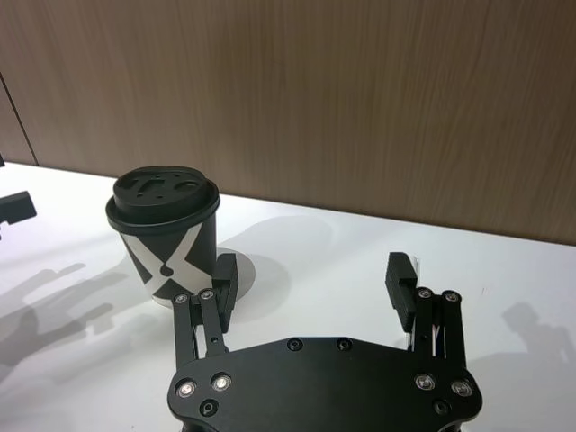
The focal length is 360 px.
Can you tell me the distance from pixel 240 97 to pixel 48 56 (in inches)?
11.26

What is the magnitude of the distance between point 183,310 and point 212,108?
0.336 meters

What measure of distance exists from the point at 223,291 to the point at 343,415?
82 mm

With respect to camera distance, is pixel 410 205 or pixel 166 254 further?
pixel 410 205

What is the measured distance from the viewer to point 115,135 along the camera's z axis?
1.660 ft

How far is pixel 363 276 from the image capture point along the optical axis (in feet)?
1.138

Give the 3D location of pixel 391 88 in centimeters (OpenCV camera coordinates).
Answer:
(10.4, -13.0, 36.1)

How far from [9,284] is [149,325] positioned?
169 millimetres

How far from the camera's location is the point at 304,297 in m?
0.324

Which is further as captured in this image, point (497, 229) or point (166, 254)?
point (497, 229)

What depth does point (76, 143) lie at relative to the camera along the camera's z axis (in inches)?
21.39

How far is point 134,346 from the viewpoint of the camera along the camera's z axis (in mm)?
280

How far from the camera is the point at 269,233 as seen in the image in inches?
16.22

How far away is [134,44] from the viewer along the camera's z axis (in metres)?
0.425

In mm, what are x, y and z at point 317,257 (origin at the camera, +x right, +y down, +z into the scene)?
(29, 44, 371)

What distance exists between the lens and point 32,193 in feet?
1.714

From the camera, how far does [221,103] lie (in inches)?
16.83

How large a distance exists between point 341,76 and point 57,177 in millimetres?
477

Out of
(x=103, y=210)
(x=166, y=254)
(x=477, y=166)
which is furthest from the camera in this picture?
(x=103, y=210)

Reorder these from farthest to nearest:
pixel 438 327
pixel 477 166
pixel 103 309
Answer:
pixel 477 166 > pixel 103 309 > pixel 438 327

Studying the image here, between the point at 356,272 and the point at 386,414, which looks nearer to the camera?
the point at 386,414

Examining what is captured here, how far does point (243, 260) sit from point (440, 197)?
0.757 ft

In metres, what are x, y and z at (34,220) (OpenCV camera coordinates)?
(-0.332, 0.005, 0.455)
